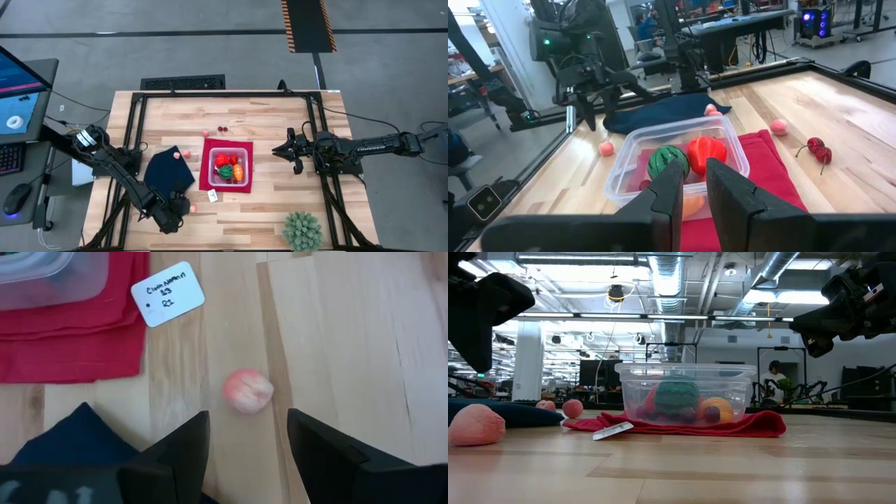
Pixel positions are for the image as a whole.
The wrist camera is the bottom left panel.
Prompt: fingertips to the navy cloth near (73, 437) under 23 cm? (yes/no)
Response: Yes

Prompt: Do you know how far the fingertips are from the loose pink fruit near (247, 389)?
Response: About 4 cm from the loose pink fruit near (247, 389).

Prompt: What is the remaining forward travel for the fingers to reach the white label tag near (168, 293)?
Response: I'd say 9 cm.

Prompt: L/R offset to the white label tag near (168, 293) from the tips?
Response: About 6 cm to the left, I think.

